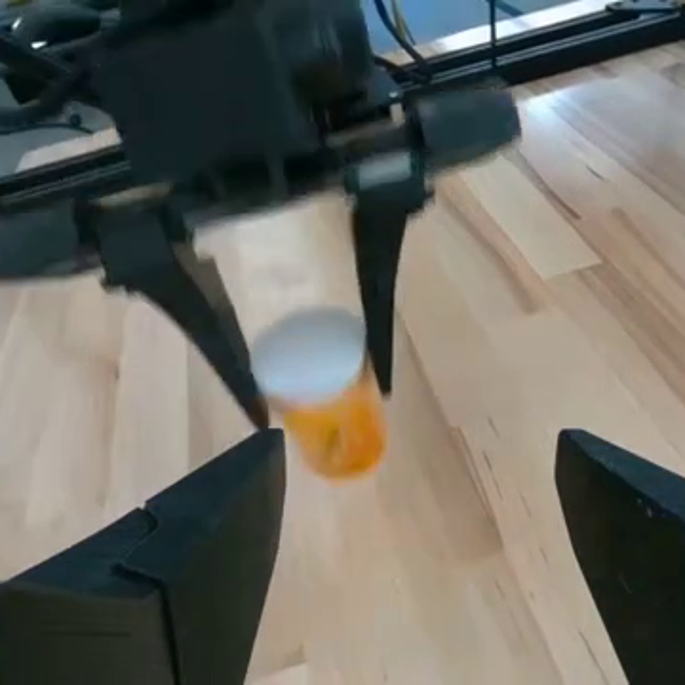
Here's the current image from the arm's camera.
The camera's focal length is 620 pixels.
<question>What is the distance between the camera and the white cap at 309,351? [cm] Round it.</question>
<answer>The depth is 23 centimetres.</answer>
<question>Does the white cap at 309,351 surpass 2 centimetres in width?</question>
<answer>yep</answer>
